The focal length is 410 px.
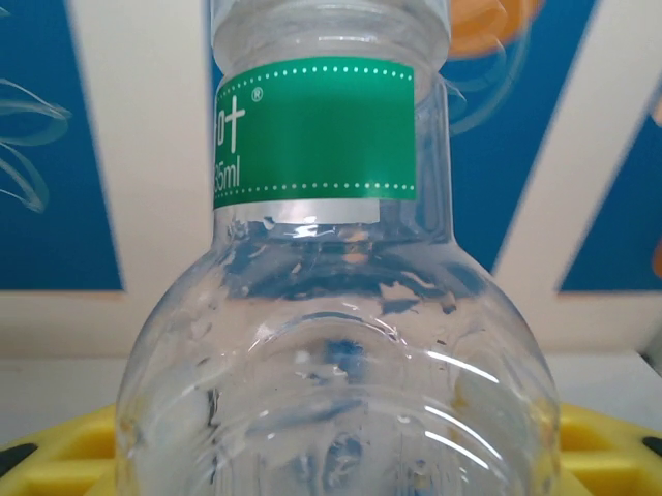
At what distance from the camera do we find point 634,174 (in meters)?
0.562

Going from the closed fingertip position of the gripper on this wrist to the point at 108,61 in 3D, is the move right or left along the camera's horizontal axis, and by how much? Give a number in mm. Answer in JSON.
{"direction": "left", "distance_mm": 227}

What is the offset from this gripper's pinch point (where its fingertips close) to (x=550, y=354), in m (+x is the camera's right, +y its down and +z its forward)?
(0.393, 0.159, 0.634)

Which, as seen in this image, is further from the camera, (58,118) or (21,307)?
(21,307)

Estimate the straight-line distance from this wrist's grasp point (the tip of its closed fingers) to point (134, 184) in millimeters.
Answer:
463

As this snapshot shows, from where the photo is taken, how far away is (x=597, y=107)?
1.646 feet

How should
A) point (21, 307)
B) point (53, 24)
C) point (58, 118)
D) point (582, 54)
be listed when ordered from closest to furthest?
1. point (53, 24)
2. point (58, 118)
3. point (582, 54)
4. point (21, 307)

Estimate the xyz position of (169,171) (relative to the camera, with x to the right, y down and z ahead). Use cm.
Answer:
(-19.0, -9.0, 47.4)

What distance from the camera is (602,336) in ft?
2.445

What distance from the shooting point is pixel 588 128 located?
1.691ft

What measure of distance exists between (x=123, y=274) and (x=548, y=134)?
584 mm

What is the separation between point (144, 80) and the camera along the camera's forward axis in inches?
16.51

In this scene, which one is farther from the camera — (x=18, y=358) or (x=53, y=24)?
(x=18, y=358)

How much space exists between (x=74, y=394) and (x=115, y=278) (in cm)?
17.3

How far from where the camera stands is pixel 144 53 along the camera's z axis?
406mm

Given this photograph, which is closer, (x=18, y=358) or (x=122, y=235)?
(x=122, y=235)

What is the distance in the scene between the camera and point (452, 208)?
55.4 centimetres

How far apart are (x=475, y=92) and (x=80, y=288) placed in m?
0.565

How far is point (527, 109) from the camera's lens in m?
0.491

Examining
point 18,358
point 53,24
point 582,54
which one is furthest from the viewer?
point 18,358

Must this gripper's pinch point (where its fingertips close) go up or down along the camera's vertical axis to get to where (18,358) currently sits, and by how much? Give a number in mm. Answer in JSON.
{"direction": "down", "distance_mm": 128}

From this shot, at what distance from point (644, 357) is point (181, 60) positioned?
934 mm

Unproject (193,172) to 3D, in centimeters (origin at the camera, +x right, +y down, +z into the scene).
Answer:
(-16.3, -8.9, 47.9)

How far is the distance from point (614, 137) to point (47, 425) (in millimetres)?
824

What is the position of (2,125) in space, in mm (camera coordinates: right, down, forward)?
(-347, -129, 425)

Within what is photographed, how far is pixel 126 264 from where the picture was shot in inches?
21.02

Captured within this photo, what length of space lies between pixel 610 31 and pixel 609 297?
0.438 m
